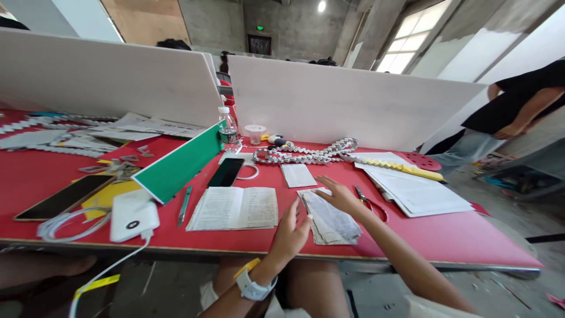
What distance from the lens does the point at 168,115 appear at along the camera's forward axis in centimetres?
75.1

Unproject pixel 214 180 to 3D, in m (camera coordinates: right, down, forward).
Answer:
(-0.313, 0.122, 0.616)

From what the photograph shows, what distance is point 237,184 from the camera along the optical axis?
43.2 cm

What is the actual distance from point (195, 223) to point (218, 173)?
342mm

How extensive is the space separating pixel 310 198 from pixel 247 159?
11.94 inches

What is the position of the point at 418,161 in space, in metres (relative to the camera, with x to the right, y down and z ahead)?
(1.110, 0.017, 1.152)

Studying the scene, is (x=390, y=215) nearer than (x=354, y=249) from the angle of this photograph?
No

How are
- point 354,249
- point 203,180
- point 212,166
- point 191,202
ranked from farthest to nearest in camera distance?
point 212,166
point 203,180
point 191,202
point 354,249

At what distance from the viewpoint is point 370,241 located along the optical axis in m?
0.322

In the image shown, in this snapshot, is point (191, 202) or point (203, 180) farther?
point (203, 180)

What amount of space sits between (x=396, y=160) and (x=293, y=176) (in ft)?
1.666

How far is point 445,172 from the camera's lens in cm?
154.4

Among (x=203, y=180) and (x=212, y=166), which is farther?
(x=212, y=166)

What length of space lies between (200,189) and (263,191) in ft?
0.608

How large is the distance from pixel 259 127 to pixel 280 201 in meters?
0.414

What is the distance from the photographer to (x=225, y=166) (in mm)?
632

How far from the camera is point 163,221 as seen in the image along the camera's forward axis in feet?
1.051

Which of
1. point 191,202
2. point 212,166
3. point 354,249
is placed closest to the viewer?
point 354,249

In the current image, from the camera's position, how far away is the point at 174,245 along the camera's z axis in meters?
0.285

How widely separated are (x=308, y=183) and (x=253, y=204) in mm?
196

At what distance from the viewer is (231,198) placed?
1.217ft

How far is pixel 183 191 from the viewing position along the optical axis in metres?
0.396

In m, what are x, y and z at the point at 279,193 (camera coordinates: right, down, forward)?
(-0.017, 0.133, 0.421)
